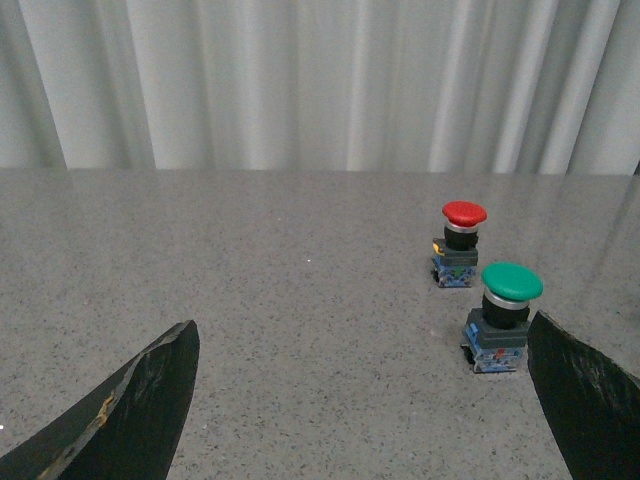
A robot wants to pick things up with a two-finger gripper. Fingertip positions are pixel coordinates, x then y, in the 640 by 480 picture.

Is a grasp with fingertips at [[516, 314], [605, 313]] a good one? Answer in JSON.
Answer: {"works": false, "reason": "finger_hits_object"}

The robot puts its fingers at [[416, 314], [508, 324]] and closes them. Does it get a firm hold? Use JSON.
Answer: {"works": false, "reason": "finger_hits_object"}

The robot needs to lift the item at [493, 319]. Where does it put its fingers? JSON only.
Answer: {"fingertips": [[459, 298], [549, 325]]}

